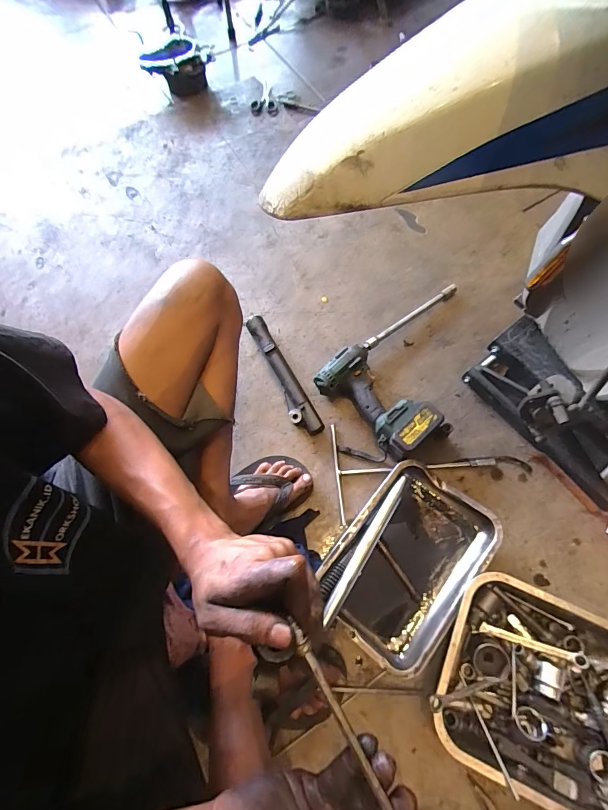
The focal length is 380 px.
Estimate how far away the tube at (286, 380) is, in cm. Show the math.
Edges: (248, 318), (315, 435)
Physical size ≈ 28.7 cm
Size in the image = √((315 − 248)² + (435 − 318)²) = 135 px
Distance from the camera = focal length × physical size ÷ size in the image = 380 × 28.7 ÷ 135 = 80.8 cm
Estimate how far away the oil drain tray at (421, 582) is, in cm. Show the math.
Edges: (460, 492), (356, 644)
Physical size ≈ 32.3 cm
Size in the image = √((460 − 356)² + (644 − 492)²) = 184 px
Distance from the camera = focal length × physical size ÷ size in the image = 380 × 32.3 ÷ 184 = 66.7 cm
